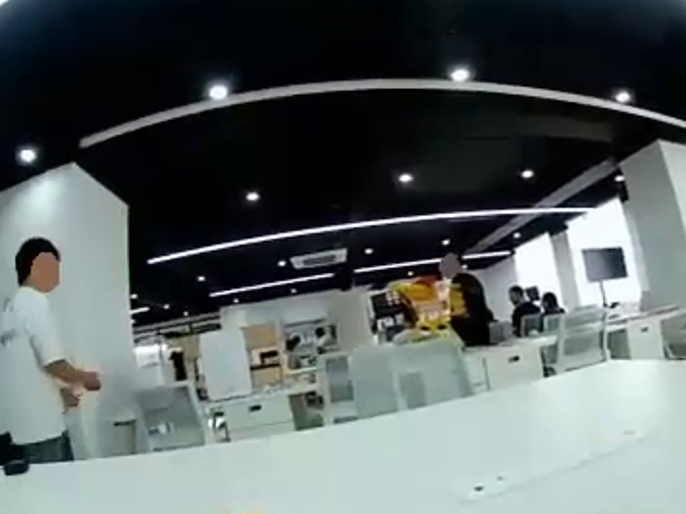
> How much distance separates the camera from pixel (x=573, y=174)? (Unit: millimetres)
In this image, the depth of pixel (x=573, y=174) is roughly 4611 millimetres.
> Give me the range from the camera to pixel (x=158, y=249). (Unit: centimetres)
The range from the camera to pixel (x=158, y=249) is 513.9 centimetres.
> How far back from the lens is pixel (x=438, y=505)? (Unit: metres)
Measured from the camera, pixel (x=438, y=505) is 0.363 metres away.
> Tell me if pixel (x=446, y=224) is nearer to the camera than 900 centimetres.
yep
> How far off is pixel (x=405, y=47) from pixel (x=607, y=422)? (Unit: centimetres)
Between pixel (x=607, y=422) and pixel (x=405, y=47), the distance is 277.7 centimetres.
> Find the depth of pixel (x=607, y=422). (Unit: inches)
The camera is separated from pixel (x=607, y=422) by 18.8 inches.
